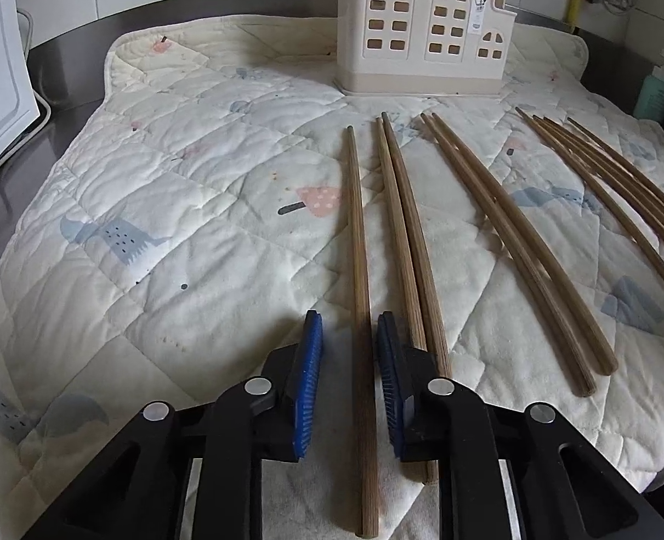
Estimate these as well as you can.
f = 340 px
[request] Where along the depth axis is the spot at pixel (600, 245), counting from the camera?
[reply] 16.0 cm
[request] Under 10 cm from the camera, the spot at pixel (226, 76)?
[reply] no
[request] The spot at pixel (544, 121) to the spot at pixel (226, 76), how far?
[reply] 36.5 cm
